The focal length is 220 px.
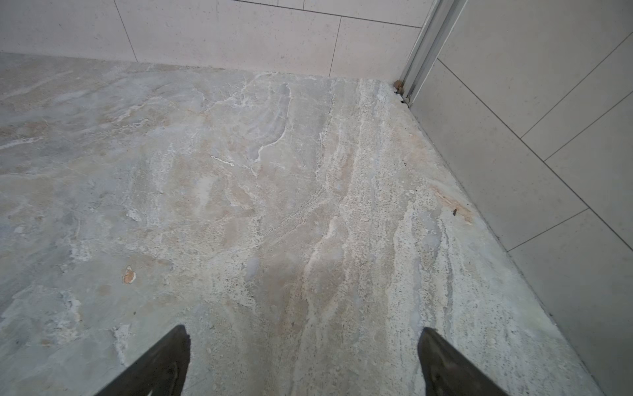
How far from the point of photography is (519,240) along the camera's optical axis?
0.864 feet

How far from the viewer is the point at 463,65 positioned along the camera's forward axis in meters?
0.319

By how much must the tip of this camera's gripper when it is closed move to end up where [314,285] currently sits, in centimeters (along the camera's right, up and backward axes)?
(0.2, -1.0, -7.6)

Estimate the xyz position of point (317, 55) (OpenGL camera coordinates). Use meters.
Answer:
(0.012, 0.231, -0.376)

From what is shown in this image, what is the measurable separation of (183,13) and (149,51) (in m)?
0.072

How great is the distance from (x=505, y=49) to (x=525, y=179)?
149 millimetres

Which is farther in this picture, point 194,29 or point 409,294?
point 194,29

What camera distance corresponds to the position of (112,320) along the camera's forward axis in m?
0.141

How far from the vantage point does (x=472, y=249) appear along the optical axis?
212 millimetres

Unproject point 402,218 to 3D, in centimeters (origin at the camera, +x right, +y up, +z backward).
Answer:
(9.1, -1.5, -22.0)

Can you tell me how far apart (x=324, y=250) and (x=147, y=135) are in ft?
0.714

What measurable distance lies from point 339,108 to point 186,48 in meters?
0.243

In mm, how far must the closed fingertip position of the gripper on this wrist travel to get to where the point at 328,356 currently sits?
69

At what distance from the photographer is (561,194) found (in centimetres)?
22.6

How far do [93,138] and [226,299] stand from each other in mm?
211

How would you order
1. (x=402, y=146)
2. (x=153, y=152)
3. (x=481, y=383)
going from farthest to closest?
(x=402, y=146), (x=153, y=152), (x=481, y=383)

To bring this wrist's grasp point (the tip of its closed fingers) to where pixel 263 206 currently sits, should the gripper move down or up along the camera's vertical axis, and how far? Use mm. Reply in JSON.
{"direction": "up", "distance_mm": 47}

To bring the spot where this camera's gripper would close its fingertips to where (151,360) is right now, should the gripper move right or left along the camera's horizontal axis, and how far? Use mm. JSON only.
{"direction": "left", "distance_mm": 54}

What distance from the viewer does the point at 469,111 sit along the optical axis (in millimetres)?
314

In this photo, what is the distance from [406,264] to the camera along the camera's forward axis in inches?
7.57

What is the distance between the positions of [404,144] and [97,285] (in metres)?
0.331

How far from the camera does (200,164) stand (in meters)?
0.222

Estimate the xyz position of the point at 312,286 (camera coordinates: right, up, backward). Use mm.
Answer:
(1, -61, -170)

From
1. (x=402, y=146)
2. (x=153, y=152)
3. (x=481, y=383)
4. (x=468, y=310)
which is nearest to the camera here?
(x=481, y=383)

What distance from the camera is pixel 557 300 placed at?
23.0cm

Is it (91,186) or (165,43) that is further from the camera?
(165,43)
